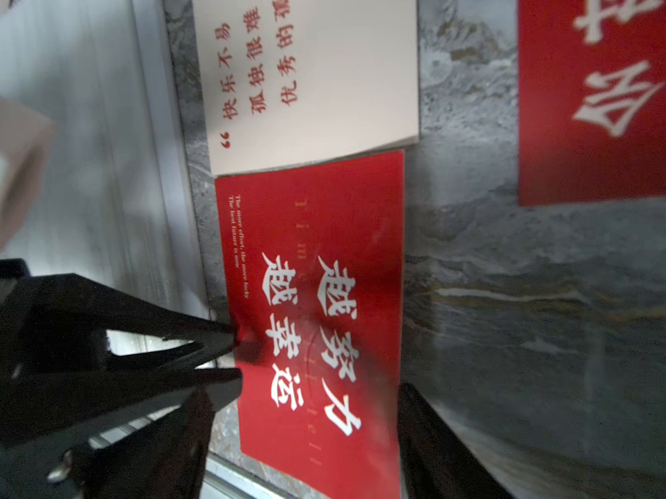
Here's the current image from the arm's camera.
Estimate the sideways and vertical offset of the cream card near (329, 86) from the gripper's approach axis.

right: 8 millimetres and up: 90 millimetres

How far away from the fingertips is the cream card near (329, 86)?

107 millimetres

